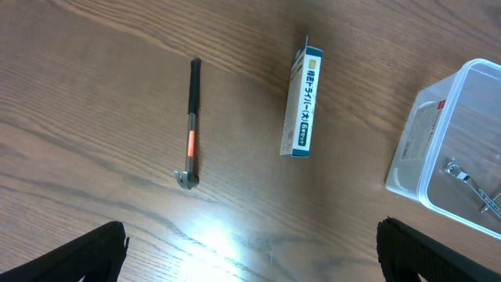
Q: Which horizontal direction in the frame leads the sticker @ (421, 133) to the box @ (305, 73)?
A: Left.
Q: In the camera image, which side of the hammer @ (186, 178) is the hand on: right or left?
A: Right.
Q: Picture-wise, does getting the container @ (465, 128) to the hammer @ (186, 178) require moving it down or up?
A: Down.
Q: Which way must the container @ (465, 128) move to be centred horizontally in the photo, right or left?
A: Left.
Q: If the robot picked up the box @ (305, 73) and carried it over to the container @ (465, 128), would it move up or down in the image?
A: Down.
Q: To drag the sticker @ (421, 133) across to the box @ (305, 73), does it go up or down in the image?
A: Up.
